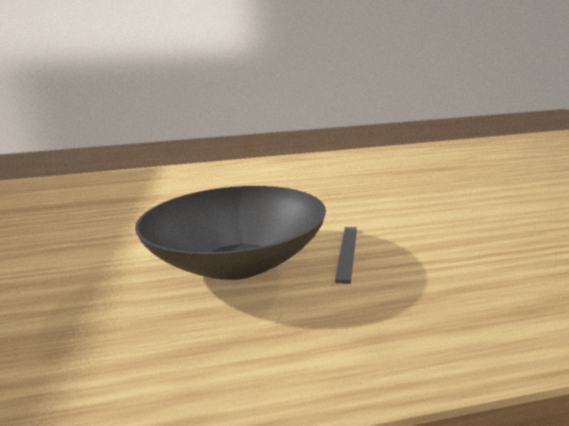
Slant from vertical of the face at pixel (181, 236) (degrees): 50
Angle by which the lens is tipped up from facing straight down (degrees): 70
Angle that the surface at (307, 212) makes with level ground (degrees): 54
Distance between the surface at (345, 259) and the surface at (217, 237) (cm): 10.5
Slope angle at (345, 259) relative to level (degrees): 0
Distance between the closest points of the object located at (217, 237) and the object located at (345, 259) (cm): 2.8
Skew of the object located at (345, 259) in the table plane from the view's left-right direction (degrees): 78
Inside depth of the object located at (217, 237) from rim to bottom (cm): 3.8
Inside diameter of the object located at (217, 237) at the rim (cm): 12.8
